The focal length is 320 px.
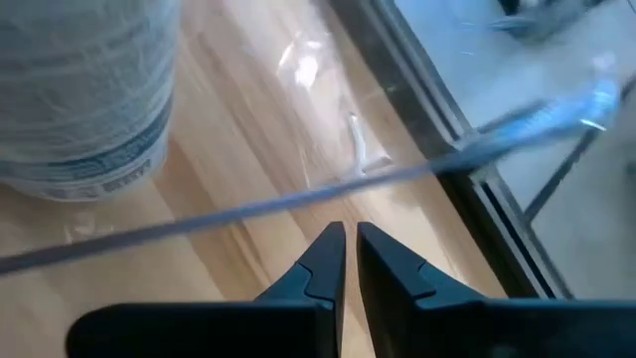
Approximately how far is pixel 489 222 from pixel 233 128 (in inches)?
6.50

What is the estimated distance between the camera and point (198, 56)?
0.15m

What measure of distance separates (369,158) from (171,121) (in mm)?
103

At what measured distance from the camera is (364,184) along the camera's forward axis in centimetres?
17.7

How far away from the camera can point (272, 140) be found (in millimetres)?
159

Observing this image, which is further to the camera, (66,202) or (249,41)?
(249,41)

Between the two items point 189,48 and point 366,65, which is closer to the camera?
point 189,48

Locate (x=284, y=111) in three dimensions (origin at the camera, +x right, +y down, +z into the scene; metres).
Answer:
(-0.021, -0.035, 0.167)

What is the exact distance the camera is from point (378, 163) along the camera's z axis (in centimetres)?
18.6

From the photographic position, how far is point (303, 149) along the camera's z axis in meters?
0.17

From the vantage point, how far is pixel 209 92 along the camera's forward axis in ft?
0.49

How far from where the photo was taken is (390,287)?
0.225ft

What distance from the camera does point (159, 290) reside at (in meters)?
0.12

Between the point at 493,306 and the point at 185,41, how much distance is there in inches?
6.46

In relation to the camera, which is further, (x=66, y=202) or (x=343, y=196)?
(x=343, y=196)

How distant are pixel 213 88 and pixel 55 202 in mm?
77

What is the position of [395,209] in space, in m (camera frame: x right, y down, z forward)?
(0.040, 0.017, 0.183)
